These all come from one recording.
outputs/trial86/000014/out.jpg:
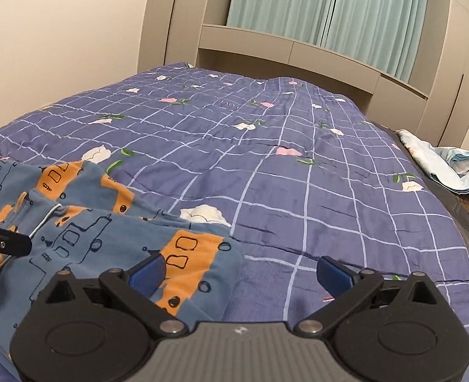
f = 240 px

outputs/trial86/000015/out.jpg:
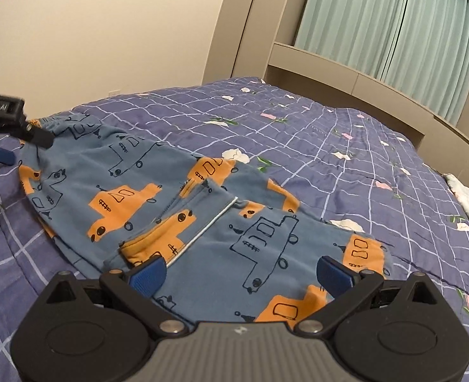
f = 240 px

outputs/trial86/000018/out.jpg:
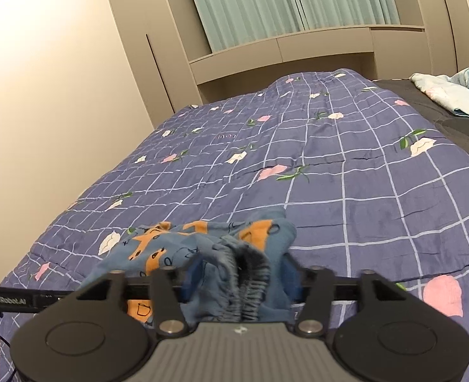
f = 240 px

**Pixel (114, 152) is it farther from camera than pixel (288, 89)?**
Yes

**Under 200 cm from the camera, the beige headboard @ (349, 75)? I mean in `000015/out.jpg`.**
Yes

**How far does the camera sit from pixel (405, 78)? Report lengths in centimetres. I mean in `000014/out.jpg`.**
152.9

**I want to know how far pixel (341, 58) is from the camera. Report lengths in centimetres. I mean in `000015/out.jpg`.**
170.0

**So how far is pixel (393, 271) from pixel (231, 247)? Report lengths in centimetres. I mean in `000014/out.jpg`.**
16.5

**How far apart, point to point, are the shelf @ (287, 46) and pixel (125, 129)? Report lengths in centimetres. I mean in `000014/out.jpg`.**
145.0

